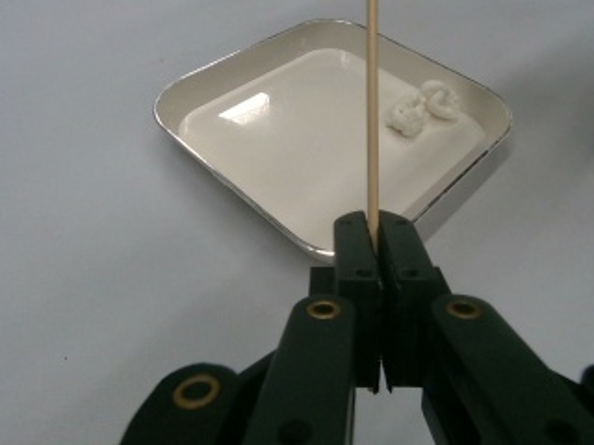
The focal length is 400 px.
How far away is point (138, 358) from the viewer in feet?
0.494

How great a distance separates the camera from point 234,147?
217 mm

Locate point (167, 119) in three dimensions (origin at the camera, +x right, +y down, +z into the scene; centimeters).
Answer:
(-6.7, -5.4, 21.7)

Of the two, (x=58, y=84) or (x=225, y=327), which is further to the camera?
(x=58, y=84)

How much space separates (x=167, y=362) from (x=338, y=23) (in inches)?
9.04

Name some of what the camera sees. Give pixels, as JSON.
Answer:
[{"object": "skewer", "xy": [372, 112]}]

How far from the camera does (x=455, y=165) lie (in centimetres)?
20.7

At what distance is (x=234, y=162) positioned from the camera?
20.9cm

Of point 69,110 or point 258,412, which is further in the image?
point 69,110

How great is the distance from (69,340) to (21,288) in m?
0.034

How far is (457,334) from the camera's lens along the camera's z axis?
6.2 cm

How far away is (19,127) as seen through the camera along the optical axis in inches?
9.06

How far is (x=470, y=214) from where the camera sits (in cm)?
18.9

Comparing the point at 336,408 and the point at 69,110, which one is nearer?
the point at 336,408

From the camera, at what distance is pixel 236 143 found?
0.218m

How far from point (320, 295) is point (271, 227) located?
111 millimetres

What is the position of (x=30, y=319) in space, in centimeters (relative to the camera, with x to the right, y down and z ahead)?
(-10.1, 3.7, 16.1)

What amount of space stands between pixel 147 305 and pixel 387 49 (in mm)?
205
